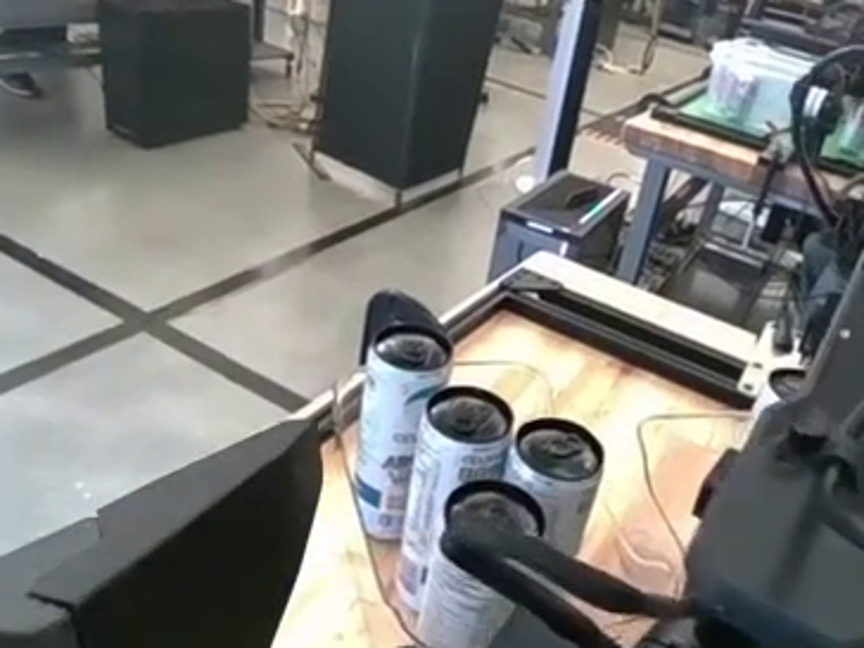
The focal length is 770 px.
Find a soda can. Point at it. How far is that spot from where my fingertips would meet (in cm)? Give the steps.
Where the fingertips would meet: at (603, 459), depth ≈ 11.0 cm
Soda can: at (556, 461), depth ≈ 44.0 cm
Forward = object depth − fingertip depth = 44.0 − 11.0 = 33.0 cm
Right of the fingertips ≈ 0.4 cm
Down from the fingertips ≈ 5.9 cm
Total distance = √(forward² + right² + down²) = √(33.0² + 0.4² + 5.9²) = 33.5 cm
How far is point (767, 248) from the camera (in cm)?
287.0
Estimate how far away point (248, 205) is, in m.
3.002
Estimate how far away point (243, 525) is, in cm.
8.3
